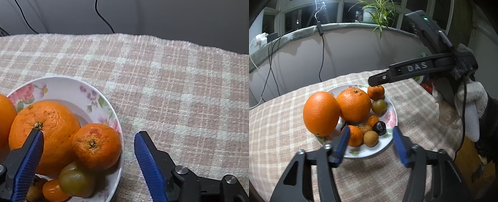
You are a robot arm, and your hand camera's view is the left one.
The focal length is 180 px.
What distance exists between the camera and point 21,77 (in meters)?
0.249

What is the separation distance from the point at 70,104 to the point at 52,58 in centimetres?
10.5

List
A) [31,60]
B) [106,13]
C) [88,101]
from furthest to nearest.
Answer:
[106,13] → [31,60] → [88,101]

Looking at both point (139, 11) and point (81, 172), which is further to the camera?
point (139, 11)

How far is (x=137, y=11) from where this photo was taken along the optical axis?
0.374 m

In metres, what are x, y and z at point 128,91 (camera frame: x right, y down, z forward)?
(0.004, -0.011, 0.213)

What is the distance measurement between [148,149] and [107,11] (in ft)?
1.251

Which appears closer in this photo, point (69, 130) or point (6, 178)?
point (6, 178)

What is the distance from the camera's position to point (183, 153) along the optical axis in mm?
172

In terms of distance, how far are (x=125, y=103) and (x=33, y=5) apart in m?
0.425

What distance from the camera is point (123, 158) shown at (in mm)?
145

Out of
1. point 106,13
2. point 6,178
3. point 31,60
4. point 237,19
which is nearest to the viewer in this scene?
point 6,178

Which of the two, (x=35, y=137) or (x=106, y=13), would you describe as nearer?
(x=35, y=137)

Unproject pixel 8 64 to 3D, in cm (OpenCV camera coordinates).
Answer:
(-20.2, -6.3, 26.9)

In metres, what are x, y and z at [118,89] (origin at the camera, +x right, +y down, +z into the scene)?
(-0.006, -0.014, 0.216)

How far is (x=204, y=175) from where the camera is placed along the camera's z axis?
159 mm

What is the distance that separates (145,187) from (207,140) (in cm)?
7.9

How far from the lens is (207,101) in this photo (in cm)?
19.3

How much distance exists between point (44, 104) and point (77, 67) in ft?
0.335

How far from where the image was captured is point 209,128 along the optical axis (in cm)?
17.9

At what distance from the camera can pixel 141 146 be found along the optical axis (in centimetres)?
10.8

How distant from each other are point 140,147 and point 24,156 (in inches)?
2.66

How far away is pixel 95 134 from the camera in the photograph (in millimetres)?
129
